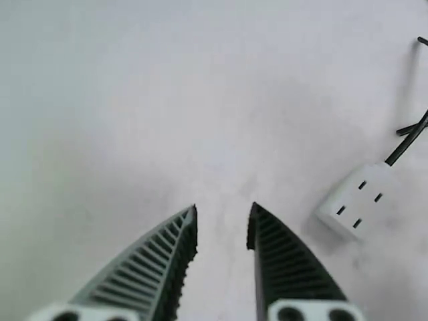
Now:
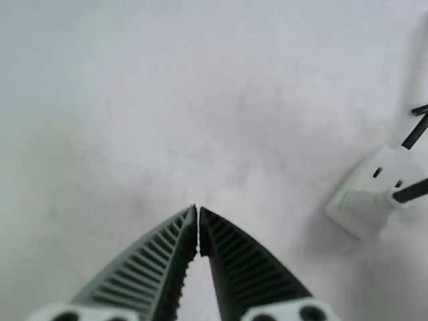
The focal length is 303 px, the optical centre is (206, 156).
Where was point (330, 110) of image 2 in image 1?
[324, 130]
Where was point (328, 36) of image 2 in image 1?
[324, 64]
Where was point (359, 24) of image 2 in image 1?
[353, 53]
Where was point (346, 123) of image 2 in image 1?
[338, 141]
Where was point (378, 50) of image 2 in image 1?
[369, 77]
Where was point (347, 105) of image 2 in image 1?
[339, 126]
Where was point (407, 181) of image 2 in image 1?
[387, 194]
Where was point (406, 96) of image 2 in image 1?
[391, 119]
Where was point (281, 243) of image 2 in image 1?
hidden
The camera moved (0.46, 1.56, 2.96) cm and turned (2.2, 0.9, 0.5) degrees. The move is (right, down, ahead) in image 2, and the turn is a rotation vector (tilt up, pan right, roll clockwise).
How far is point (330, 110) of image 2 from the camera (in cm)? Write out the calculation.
Same point in image 1: (324, 130)
Lens distortion: small
Corrected for the turn = (324, 130) rotated by (-2.2, -0.9, -0.5) degrees = (318, 141)
Shift in y = 141 - 110 = 31 px
Pixels from centre = 141 - 156 = -15 px
Depth = (focal length × move down - pixels from centre × move ahead) / shift = (303 × 1.56 - (-15) × 2.96) / 31 = (472.68 - (-44.4)) / 31 = 517.08 / 31 = 16.7 cm
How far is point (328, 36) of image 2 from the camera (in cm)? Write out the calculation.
Same point in image 1: (324, 64)
Lens distortion: small
Corrected for the turn = (324, 64) rotated by (-2.2, -0.9, -0.5) degrees = (317, 76)
Shift in y = 76 - 36 = 40 px
Pixels from centre = 76 - 156 = -80 px
Depth = (focal length × move down - pixels from centre × move ahead) / shift = (303 × 1.56 - (-80) × 2.96) / 40 = (472.68 - (-236.8)) / 40 = 709.48 / 40 = 17.7 cm
